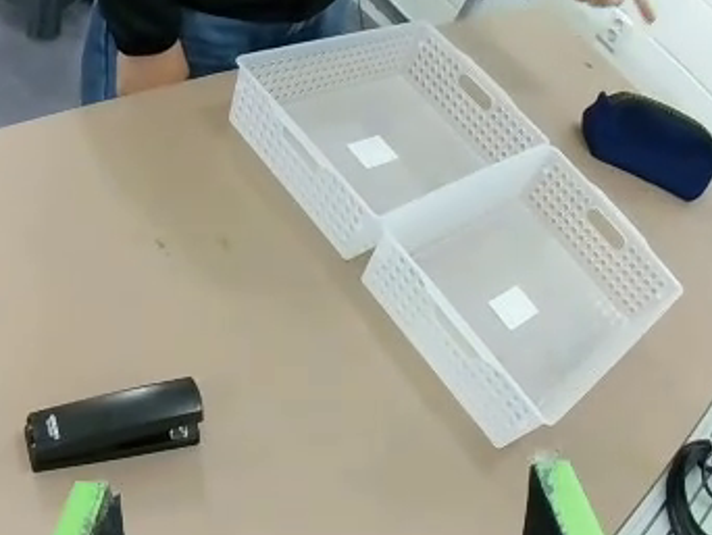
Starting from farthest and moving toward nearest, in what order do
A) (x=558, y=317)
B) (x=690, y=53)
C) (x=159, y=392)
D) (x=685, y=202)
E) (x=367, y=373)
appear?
(x=690, y=53)
(x=685, y=202)
(x=558, y=317)
(x=367, y=373)
(x=159, y=392)

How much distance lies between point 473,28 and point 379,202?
442 millimetres

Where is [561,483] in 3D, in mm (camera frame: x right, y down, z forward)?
(38, 39, 131)

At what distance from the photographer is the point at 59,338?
20.25 inches

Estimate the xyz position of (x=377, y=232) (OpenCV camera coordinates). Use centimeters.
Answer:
(1.9, -3.0, 63.1)

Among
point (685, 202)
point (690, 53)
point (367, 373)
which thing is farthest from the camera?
point (690, 53)

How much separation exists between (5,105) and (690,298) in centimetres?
163.7

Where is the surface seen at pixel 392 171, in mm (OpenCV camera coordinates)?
(39, -99, 773)

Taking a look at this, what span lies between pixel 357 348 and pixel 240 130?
0.248 metres

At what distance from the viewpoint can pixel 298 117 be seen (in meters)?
0.760

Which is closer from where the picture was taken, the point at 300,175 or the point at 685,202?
the point at 300,175

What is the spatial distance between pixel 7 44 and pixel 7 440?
1.758 m

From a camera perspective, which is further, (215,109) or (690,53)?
(690,53)

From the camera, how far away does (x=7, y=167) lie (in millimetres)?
578

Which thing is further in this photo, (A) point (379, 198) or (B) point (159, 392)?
(A) point (379, 198)

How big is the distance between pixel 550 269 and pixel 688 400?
21.4cm

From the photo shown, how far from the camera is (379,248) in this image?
63.4cm

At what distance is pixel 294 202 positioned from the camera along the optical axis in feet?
2.265

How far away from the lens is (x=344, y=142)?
2.515ft

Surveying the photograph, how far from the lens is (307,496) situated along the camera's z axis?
526 mm

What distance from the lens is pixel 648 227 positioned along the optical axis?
933mm

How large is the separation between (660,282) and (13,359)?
0.628 m

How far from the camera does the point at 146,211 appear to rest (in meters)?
0.614
